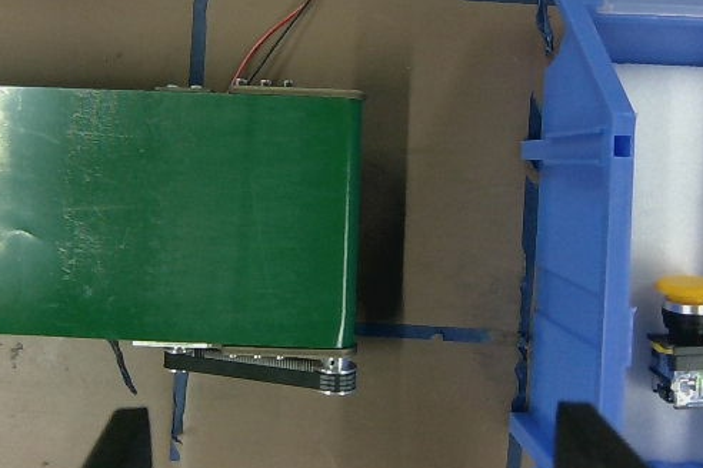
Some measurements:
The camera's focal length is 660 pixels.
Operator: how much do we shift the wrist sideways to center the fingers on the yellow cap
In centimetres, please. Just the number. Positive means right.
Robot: +22.0
